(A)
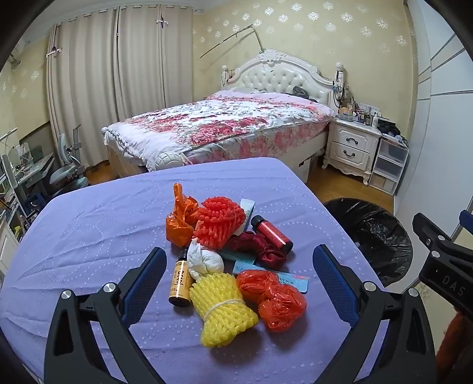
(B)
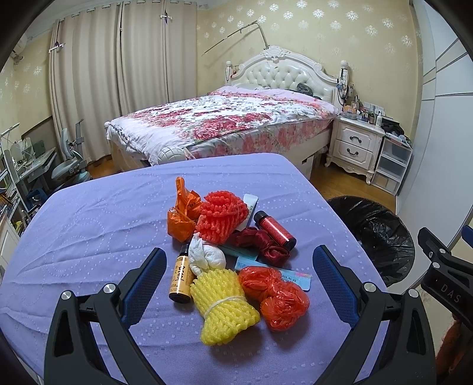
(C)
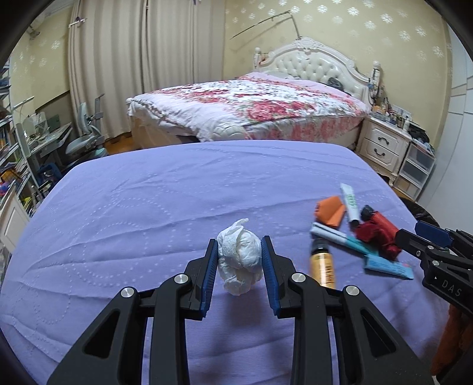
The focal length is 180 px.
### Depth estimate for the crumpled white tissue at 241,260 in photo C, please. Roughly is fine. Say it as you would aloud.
eleven centimetres

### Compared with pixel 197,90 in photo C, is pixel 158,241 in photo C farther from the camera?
nope

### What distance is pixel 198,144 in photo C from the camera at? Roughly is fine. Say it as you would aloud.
thirty-eight centimetres

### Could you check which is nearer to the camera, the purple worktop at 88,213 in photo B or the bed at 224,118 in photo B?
the purple worktop

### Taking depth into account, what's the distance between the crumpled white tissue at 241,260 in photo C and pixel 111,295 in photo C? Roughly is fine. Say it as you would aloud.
fourteen centimetres

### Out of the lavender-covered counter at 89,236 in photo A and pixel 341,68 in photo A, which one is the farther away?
pixel 341,68 in photo A

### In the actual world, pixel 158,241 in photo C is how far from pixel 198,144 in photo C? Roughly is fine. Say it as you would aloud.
twenty-five centimetres

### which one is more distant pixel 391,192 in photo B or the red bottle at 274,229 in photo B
pixel 391,192 in photo B

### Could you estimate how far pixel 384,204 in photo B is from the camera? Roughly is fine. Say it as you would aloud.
one hundred twenty-four centimetres

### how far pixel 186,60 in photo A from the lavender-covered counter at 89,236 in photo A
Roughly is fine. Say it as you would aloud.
three hundred thirty centimetres

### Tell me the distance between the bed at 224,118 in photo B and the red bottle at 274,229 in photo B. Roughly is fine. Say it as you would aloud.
seventy-one centimetres

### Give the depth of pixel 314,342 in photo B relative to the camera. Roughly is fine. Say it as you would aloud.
twelve centimetres

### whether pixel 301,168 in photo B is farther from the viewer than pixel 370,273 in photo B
yep

